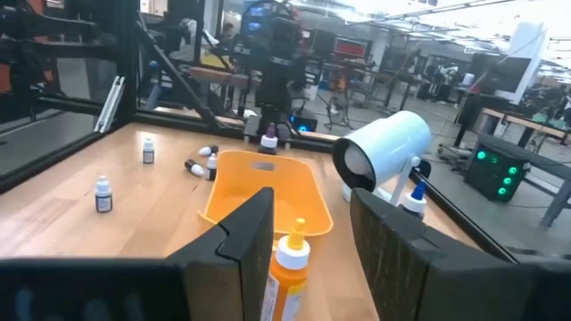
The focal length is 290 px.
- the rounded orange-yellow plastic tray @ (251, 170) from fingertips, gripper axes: left: 0.064 m, then down: 0.117 m, then forward: 0.317 m
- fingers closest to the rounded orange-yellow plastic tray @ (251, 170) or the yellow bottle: the yellow bottle
